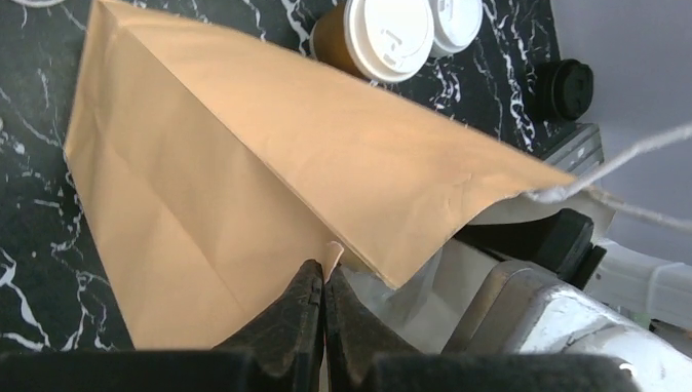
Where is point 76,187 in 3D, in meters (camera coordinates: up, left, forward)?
(0.007, 0.200, 0.320)

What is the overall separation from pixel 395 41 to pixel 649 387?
1.081 ft

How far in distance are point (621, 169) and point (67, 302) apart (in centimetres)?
80.6

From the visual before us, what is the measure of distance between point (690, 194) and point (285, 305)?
795mm

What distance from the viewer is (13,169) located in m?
0.320

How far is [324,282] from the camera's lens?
0.385 ft

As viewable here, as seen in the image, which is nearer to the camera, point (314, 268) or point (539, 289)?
point (539, 289)

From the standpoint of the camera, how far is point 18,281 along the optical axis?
329 mm

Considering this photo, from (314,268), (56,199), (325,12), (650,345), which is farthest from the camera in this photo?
(325,12)

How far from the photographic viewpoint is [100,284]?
362 mm

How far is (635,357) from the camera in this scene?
92 millimetres

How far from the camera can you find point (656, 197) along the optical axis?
0.726m

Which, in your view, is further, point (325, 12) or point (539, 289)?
point (325, 12)

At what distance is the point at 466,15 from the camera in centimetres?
50.3

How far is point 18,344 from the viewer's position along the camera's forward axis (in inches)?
13.15

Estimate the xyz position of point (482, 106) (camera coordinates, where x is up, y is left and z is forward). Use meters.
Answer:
(0.117, -0.178, 0.592)

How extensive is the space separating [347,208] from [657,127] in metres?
0.706

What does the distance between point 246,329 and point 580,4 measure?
0.732m

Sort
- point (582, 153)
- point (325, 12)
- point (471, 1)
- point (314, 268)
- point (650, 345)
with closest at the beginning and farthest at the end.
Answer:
1. point (650, 345)
2. point (314, 268)
3. point (325, 12)
4. point (471, 1)
5. point (582, 153)

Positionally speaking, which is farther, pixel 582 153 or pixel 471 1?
pixel 582 153

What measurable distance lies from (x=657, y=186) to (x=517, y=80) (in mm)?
308

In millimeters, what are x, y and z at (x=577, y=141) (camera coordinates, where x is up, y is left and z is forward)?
(88, -371, 727)

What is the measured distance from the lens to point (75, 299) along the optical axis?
0.353m
